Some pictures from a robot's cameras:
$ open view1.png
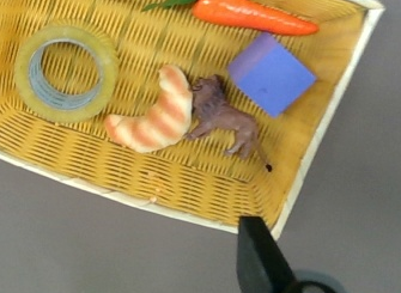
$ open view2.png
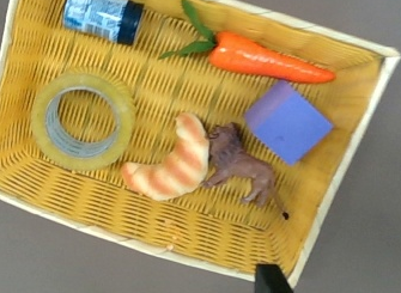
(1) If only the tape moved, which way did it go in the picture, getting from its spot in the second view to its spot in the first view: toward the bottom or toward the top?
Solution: Toward the top.
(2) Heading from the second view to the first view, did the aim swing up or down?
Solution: Down.
